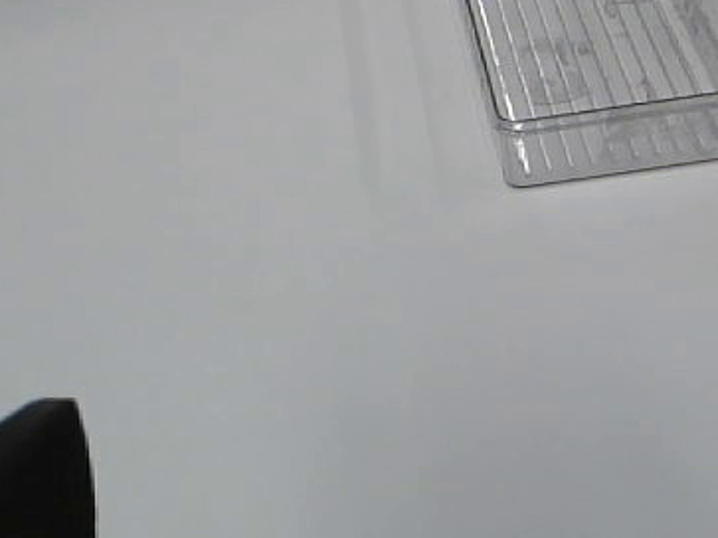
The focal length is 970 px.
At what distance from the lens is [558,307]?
1.401 ft

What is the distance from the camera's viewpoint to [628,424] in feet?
1.28

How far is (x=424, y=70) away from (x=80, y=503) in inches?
17.13

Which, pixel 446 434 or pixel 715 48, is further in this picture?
pixel 715 48

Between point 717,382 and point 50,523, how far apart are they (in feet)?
1.10

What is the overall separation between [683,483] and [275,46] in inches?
12.78

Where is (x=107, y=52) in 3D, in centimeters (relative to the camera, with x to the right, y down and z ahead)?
(-14.3, -12.4, 56.4)

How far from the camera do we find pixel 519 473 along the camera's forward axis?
1.255 ft

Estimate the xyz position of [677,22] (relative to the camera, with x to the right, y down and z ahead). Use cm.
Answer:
(17.8, -13.8, 53.0)

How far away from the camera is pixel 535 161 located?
45.7 centimetres

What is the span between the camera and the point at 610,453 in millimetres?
383

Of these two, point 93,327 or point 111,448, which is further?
point 93,327

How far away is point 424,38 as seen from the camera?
0.54 m

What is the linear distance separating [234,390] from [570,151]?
18.8 cm

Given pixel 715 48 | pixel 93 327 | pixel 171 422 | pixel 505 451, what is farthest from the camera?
pixel 715 48

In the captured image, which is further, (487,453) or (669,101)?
(669,101)

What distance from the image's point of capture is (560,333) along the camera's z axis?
41.9 cm

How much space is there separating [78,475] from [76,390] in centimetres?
32.1

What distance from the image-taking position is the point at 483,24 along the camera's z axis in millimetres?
547

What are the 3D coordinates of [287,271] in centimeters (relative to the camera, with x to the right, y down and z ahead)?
(-3.3, 0.1, 45.4)

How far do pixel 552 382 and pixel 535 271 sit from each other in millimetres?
57

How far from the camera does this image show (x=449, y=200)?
0.47 meters

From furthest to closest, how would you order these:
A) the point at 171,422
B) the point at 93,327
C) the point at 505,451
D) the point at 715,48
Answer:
the point at 715,48
the point at 93,327
the point at 171,422
the point at 505,451
